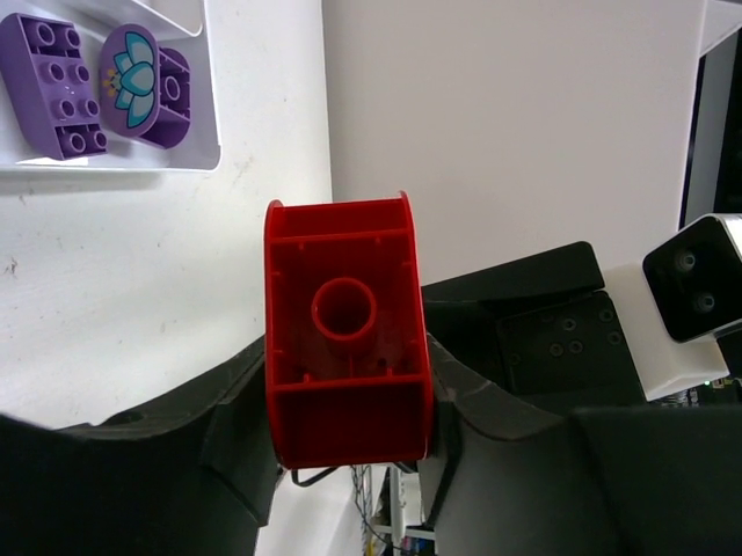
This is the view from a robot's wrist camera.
The true width of the red lego is 0.04 meters.
Based on the photo, the length of the red lego is estimated at 0.06 meters.
The purple brick located at (x=145, y=78) and the tray located at (x=96, y=17) sit about 0.05 meters from each other.
The depth of the tray is 0.25 meters.
